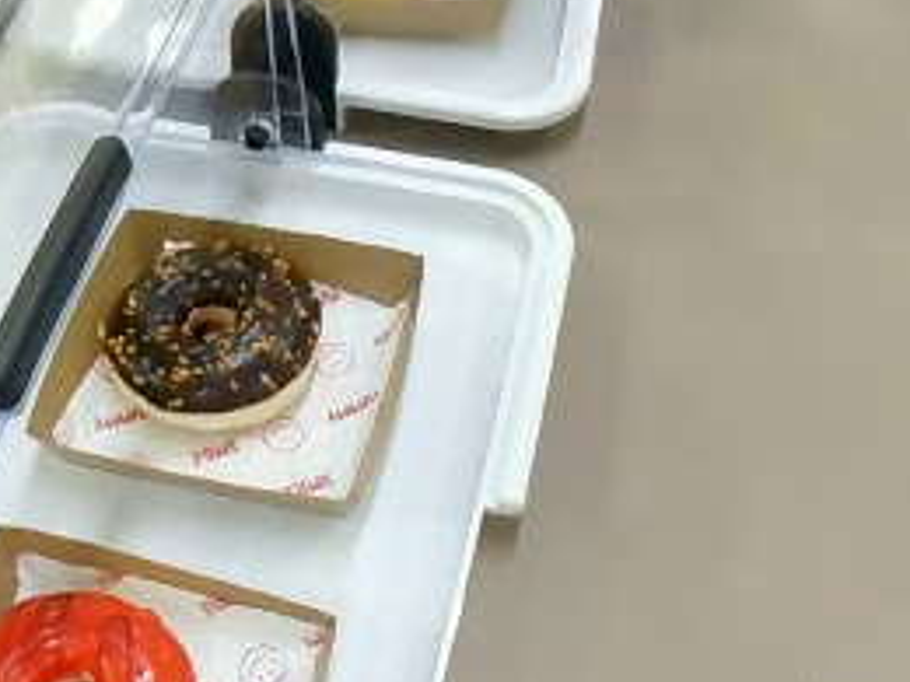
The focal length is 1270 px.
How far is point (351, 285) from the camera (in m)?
0.572
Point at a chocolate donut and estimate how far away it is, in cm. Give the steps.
Pixel: (215, 330)
Endpoints: (111, 318), (315, 352)
Size in pixels = √((315 - 111)² + (352 - 318)²) = 207 px
Actual size ≈ 8.9 cm
Distance = focal length · actual size / size in pixels = 1270 · 8.9 / 207 = 54.6 cm
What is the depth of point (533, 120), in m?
0.617
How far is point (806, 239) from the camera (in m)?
0.602
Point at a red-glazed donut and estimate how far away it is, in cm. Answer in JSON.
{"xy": [50, 645], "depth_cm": 45.0}
